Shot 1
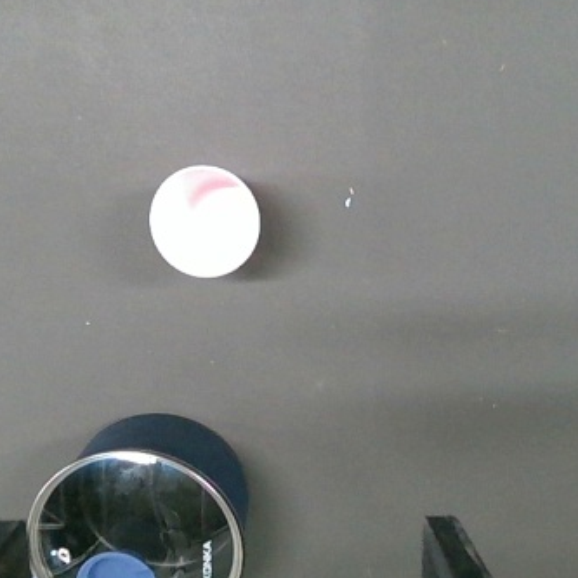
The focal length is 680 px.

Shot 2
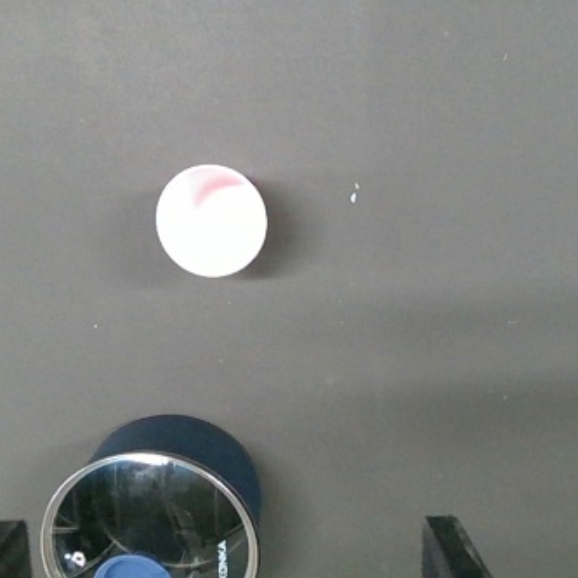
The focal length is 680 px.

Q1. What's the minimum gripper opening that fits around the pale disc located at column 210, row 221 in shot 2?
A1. 75 mm.

